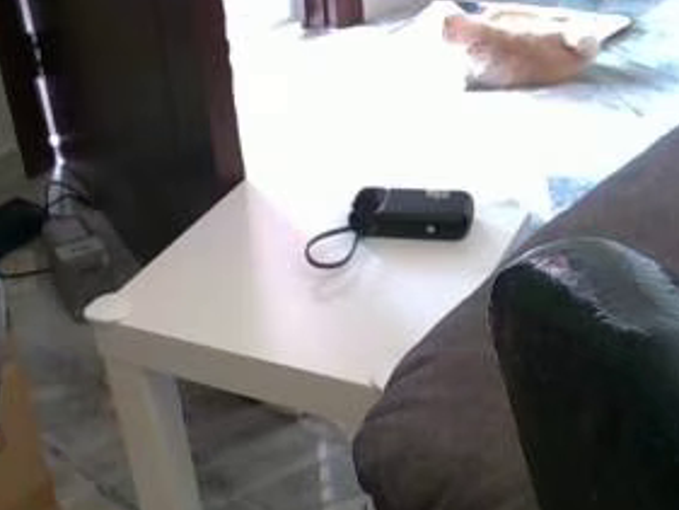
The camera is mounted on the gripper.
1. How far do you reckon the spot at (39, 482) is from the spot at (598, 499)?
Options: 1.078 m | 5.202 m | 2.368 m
1.078 m
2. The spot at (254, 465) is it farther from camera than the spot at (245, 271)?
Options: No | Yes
Yes
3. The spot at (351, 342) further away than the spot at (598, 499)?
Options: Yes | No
Yes
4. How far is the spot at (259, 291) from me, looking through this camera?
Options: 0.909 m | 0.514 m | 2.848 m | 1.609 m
0.909 m
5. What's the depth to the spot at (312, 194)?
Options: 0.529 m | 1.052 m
1.052 m
